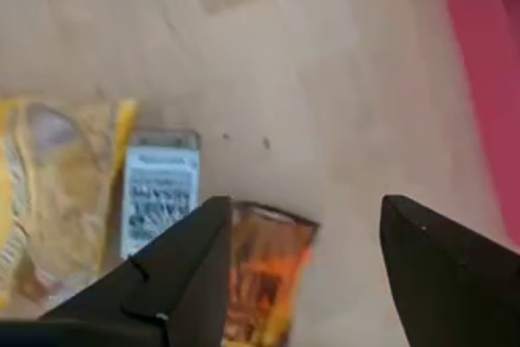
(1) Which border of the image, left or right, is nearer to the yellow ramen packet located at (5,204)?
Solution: left
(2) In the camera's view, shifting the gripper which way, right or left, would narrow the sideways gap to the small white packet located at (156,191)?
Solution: left
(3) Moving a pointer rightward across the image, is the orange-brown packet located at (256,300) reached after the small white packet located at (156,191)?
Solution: yes
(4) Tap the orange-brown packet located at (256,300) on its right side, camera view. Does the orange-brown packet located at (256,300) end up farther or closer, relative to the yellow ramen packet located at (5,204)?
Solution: closer
